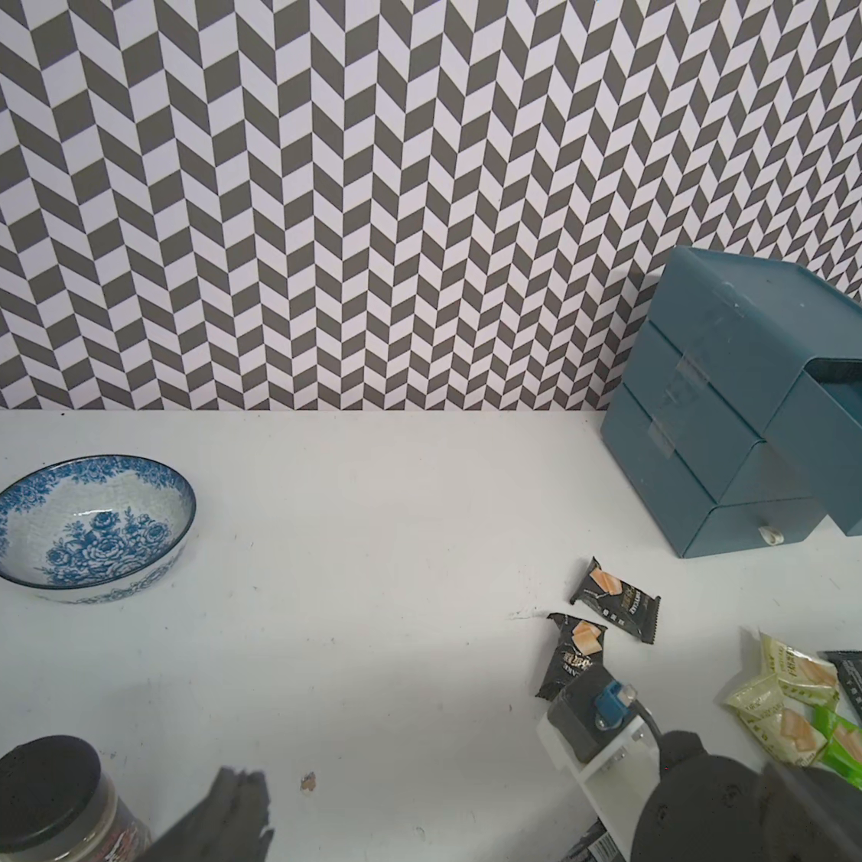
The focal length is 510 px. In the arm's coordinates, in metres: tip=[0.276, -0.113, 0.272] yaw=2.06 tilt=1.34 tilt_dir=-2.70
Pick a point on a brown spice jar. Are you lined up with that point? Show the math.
Brown spice jar: at (57, 819)
Spot straight below the gripper: below the image
Gap right in the image ~ -0.140 m
Gap up in the image ~ 0.037 m
Image right, in the arm's axes = (cos(yaw), sin(yaw)) = (cos(2.06), sin(2.06)) = (-0.470, 0.883)
Image up, in the arm's axes = (-sin(yaw), cos(yaw)) = (-0.883, -0.470)
Move = gap right * image right + gap up * image up = -0.140 * (-0.470, 0.883) + 0.037 * (-0.883, -0.470) = (0.033, -0.141) m
Target = tip + move = (0.276, -0.113) + (0.033, -0.141) = (0.309, -0.254) m
Length of the move = sqrt(0.033**2 + (-0.141)**2) = 0.145 m
Lined up (within 0.02 m)? 0.145 >= 0.02, so no
